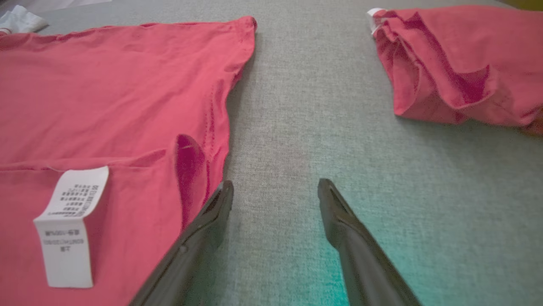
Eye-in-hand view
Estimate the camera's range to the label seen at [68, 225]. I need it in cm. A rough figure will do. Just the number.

9

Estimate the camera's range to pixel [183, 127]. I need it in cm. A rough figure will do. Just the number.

13

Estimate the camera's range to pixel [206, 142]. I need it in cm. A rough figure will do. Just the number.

12

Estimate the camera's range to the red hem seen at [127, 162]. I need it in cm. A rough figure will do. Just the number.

12

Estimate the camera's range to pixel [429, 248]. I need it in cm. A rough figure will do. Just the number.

10

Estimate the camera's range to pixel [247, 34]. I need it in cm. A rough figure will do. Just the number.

17

